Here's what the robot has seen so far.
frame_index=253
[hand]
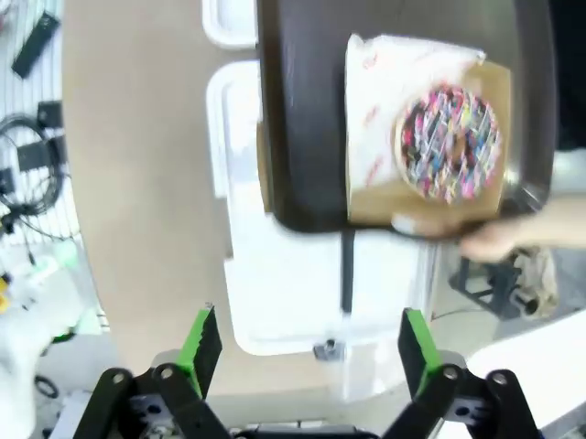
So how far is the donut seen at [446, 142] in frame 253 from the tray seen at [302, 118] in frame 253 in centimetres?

Approx. 11.4 centimeters

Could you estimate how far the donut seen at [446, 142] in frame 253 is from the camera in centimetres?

Approx. 23.0 centimeters

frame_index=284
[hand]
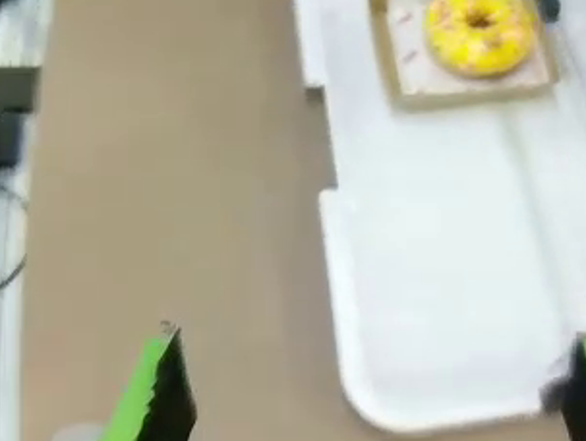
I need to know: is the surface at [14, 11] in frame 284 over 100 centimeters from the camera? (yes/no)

No

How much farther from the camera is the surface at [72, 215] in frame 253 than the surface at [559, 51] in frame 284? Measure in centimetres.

24.3 centimeters

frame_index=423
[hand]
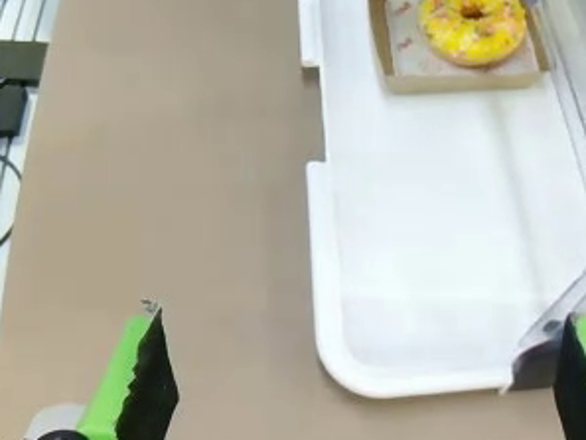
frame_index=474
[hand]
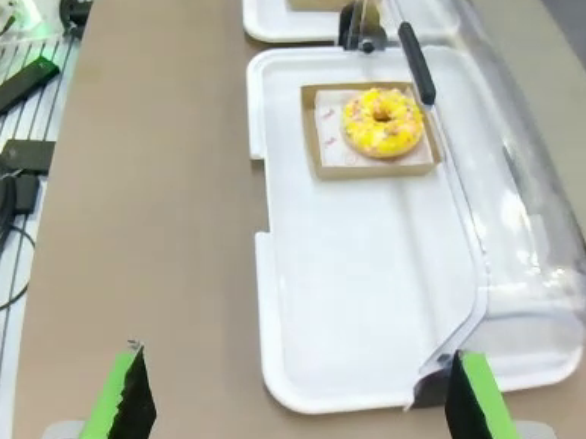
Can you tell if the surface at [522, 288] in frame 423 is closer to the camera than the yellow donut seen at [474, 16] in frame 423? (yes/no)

Yes

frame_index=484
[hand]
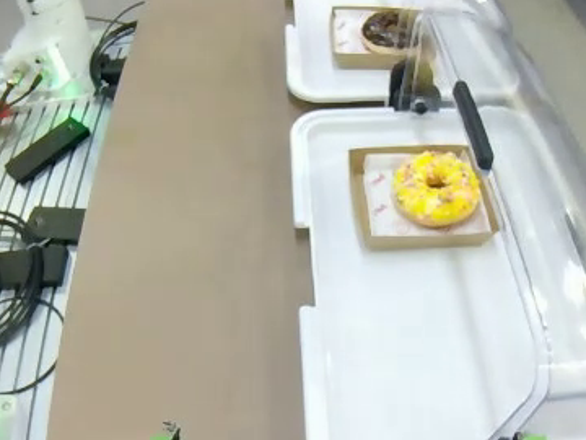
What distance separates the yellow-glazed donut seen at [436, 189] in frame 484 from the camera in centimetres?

Approx. 61.4 centimeters

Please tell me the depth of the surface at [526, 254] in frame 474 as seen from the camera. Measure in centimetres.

Approx. 35.4 centimeters

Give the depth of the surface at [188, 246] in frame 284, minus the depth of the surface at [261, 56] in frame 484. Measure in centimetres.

-31.1 centimeters

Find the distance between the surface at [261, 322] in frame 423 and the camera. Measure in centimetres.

Approx. 50.8 centimeters

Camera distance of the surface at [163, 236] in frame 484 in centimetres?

Approx. 63.0 centimeters

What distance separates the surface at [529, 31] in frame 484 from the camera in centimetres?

Approx. 252.6 centimeters

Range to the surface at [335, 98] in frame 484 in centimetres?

Approx. 73.5 centimeters

